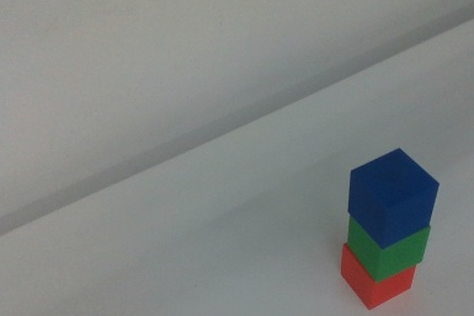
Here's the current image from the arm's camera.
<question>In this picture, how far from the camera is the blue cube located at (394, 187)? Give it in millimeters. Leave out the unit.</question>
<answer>421</answer>
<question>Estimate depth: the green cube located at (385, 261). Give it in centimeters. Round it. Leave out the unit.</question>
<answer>46</answer>
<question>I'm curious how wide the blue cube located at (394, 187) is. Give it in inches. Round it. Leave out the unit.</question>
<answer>3</answer>
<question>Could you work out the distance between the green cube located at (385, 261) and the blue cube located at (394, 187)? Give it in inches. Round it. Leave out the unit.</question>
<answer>3</answer>
